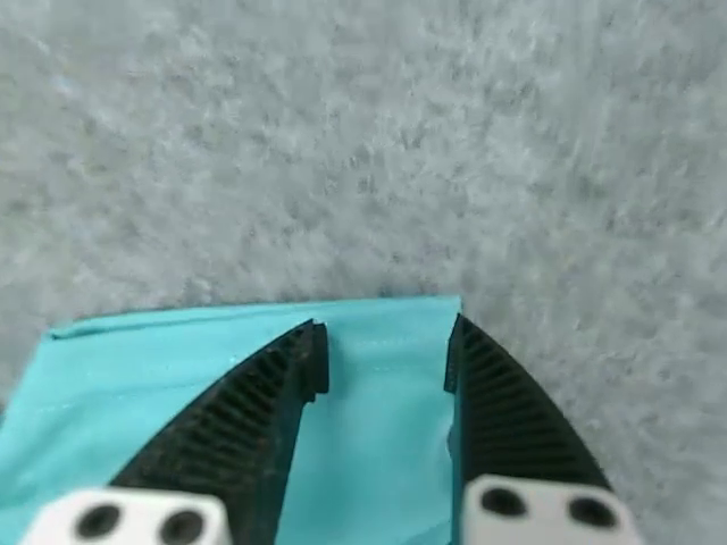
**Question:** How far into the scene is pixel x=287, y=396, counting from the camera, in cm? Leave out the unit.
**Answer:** 10.6

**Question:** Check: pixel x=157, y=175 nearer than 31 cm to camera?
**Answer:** Yes.

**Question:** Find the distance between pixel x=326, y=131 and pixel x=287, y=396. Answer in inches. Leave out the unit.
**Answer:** 2.6

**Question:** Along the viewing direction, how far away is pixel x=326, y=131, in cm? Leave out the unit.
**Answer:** 13.2

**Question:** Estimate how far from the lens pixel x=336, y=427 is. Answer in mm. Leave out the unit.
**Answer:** 133

